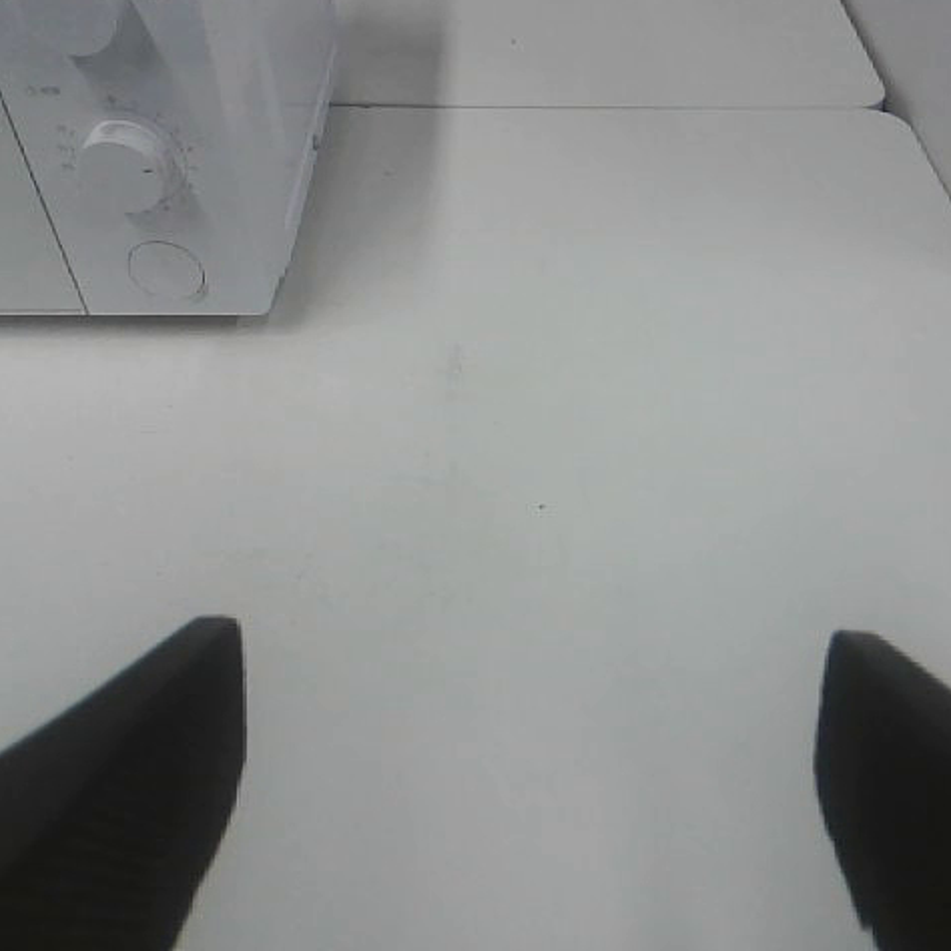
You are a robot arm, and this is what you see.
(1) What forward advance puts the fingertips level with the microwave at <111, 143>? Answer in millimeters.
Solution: 337 mm
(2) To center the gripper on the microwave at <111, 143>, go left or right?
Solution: Left
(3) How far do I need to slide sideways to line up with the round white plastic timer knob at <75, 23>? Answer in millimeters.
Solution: Left: 171 mm
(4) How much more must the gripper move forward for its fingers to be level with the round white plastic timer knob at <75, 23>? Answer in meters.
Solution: 0.316 m
